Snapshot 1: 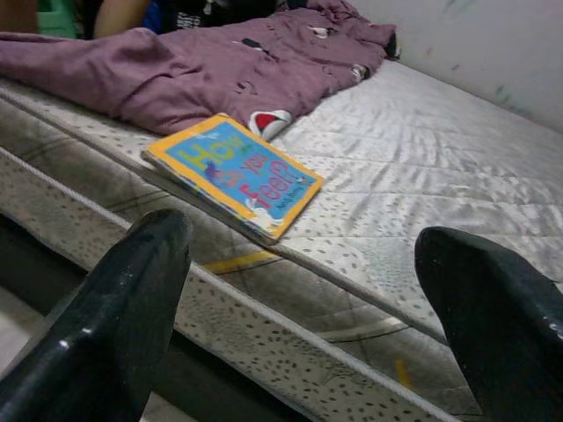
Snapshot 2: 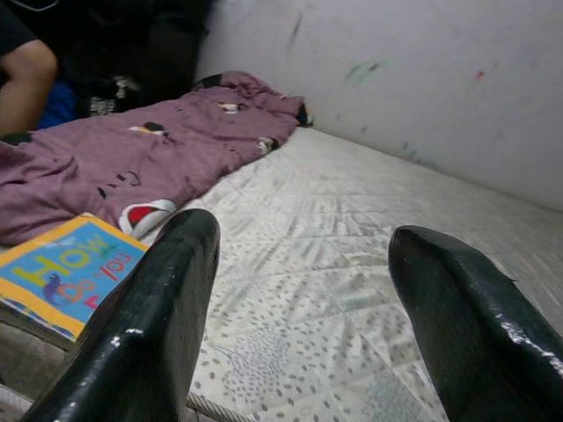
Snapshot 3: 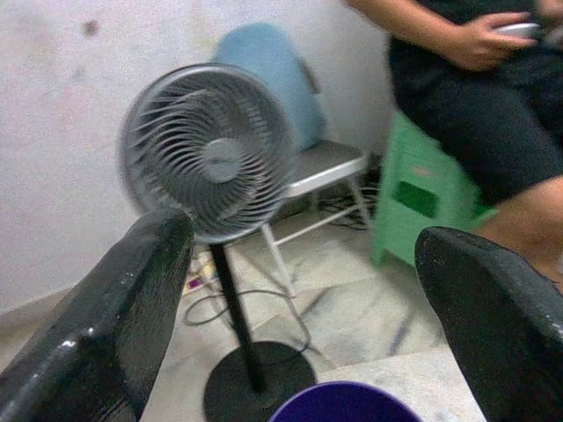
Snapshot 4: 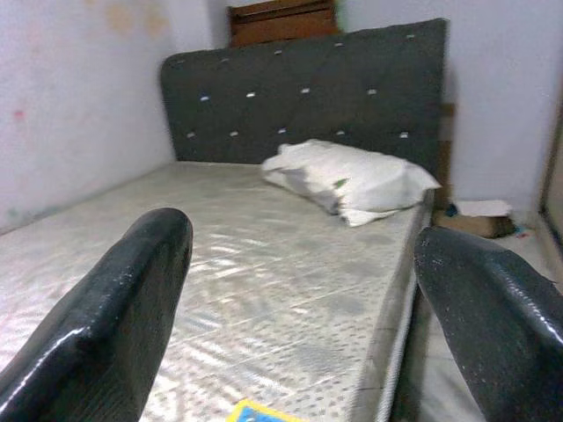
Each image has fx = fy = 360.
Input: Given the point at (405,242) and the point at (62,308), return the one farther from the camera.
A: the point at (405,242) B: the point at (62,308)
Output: A
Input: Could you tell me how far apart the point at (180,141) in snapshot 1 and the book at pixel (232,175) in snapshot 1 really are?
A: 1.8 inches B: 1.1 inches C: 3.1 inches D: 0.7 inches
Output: C
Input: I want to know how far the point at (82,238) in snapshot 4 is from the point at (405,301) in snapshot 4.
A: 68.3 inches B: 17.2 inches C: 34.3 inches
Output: C
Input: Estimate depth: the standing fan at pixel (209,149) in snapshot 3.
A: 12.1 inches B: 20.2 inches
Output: B
